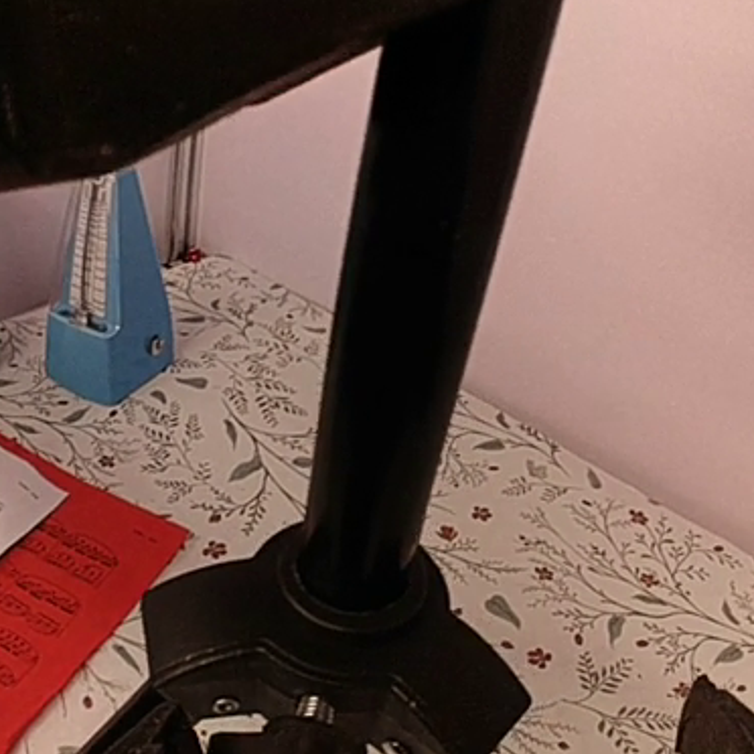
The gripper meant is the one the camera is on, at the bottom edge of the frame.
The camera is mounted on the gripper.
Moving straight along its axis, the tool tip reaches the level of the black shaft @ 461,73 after 1.2 centimeters.
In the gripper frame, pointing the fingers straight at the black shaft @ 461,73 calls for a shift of 0.1 centimeters to the right and 8.8 centimeters up.
